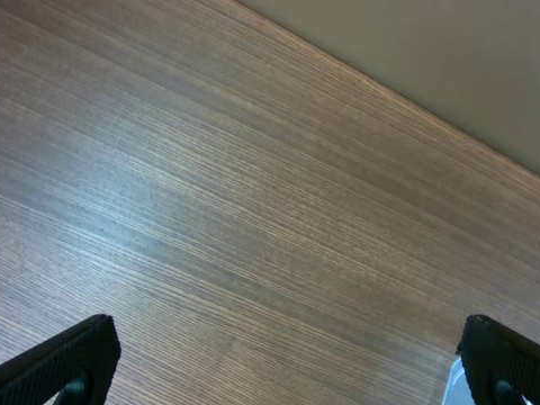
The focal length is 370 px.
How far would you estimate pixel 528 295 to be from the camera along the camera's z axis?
33.7cm

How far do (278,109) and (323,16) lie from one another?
94 mm

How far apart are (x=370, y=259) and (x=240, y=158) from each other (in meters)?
0.15

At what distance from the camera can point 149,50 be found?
353 mm

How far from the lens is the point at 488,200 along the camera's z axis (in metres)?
0.35

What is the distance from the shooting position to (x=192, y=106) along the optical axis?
0.34m

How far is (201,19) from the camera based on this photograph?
0.37m

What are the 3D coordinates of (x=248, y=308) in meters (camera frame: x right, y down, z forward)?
(-0.018, 0.089, 0.306)

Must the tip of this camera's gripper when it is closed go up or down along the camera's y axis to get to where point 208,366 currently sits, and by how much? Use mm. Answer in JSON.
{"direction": "down", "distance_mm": 96}

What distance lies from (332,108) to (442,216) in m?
0.15

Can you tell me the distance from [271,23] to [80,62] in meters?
0.19

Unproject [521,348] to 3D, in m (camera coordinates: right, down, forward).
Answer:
(0.051, 0.029, 0.070)

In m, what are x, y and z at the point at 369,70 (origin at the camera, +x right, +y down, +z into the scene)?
(0.101, -0.134, 0.365)

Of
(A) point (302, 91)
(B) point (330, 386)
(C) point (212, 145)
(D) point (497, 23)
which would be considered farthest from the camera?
(A) point (302, 91)

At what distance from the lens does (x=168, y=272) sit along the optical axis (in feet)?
1.00

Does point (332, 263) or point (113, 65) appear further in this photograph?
point (113, 65)

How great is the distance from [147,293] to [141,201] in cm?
7.6

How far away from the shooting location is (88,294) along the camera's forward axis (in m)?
0.30

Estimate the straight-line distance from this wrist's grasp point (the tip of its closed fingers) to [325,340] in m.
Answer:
0.23

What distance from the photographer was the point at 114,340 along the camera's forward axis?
98 mm

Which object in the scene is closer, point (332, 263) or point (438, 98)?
point (332, 263)

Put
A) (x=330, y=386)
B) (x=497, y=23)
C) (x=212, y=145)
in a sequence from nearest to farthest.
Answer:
(x=497, y=23) → (x=330, y=386) → (x=212, y=145)

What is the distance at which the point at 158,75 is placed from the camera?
1.139 feet

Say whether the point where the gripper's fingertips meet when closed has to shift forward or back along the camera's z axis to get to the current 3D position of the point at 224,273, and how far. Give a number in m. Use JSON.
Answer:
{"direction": "forward", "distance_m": 0.216}

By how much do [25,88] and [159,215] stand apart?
163 mm

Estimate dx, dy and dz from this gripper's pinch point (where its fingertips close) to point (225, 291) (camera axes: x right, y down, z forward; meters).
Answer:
(-0.042, 0.041, 0.213)
